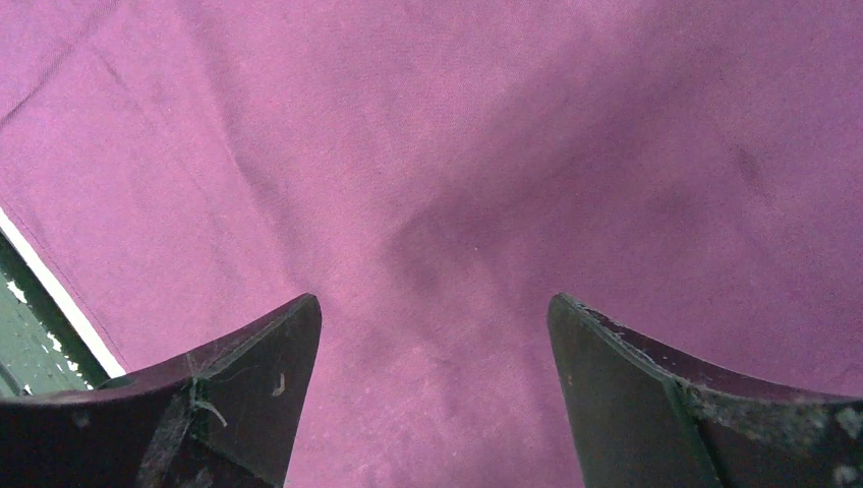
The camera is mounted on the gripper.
Query: Is the cloth near (433,162) beyond where the jaws end up after a 2in advance along their pointing direction?
Result: yes
